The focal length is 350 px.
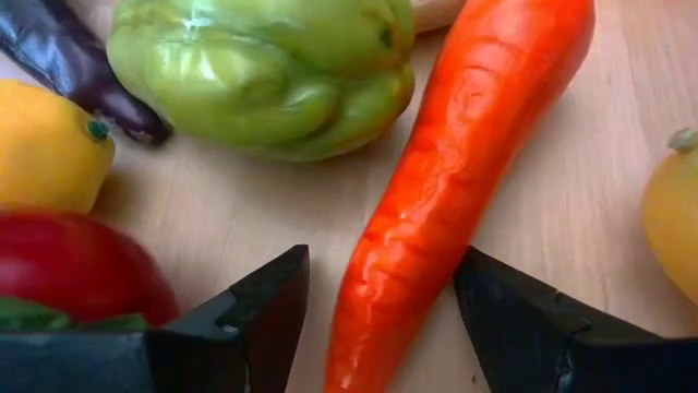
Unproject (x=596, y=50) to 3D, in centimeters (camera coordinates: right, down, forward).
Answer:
(9.2, -5.6, 13.1)

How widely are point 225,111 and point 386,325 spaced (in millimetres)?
65

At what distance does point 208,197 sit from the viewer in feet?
0.41

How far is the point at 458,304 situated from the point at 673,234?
2.16 inches

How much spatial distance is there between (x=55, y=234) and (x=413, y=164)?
85mm

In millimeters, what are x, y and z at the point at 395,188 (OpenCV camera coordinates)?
(12, -3, 95)

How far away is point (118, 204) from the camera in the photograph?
0.421 feet

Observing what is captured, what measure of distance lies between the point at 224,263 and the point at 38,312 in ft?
0.17

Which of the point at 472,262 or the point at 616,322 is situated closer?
the point at 616,322

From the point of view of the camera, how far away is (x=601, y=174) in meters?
0.12

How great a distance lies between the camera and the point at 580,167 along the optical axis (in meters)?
0.12

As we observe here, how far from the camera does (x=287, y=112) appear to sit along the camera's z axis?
8.7cm

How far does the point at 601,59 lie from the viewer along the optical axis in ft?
0.43

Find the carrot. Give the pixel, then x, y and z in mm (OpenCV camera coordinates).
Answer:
(458, 164), at (27, -9, 89)

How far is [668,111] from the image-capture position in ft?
0.39

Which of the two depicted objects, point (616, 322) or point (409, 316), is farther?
point (409, 316)

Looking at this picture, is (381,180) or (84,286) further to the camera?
(381,180)

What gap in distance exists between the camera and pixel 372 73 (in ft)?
0.30
